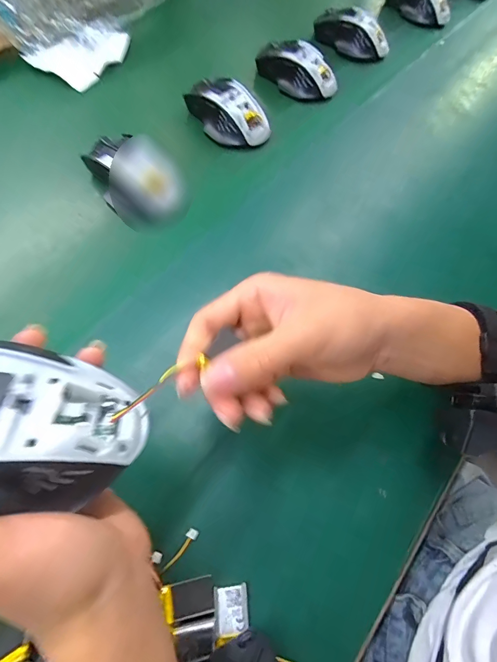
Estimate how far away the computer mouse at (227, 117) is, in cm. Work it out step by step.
Endpoints: (203, 79), (252, 148)
Real span ≈ 10.0 cm
Apparent span = √((252 - 203)² + (148 - 79)²) = 85 px
Focal length ≈ 360 px
Distance from the camera = focal length × real span / apparent span = 360 × 10.0 / 85 = 42.4 cm
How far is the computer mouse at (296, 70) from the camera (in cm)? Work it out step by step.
Endpoints: (257, 72), (333, 72)
Real span ≈ 9.9 cm
Apparent span = 333 - 257 = 76 px
Distance from the camera = focal length × real span / apparent span = 360 × 9.9 / 76 = 46.9 cm
